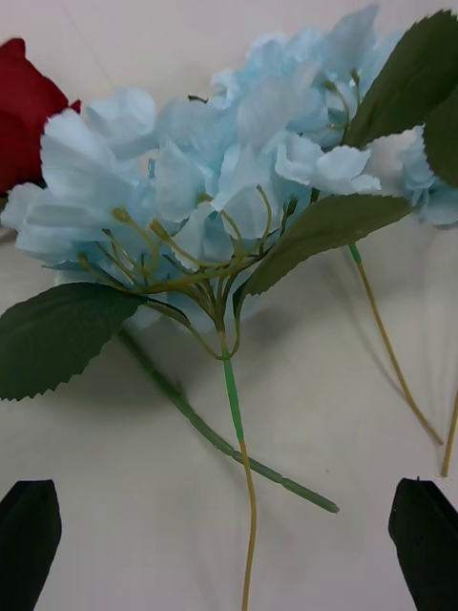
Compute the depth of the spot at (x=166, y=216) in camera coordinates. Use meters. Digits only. 0.155
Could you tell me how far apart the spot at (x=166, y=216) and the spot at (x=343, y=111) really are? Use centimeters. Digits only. 13.3
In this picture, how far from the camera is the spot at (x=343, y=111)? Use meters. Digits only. 0.214
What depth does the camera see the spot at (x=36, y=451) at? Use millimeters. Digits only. 197
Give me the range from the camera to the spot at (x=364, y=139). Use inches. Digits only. 8.9
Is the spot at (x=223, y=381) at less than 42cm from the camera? yes
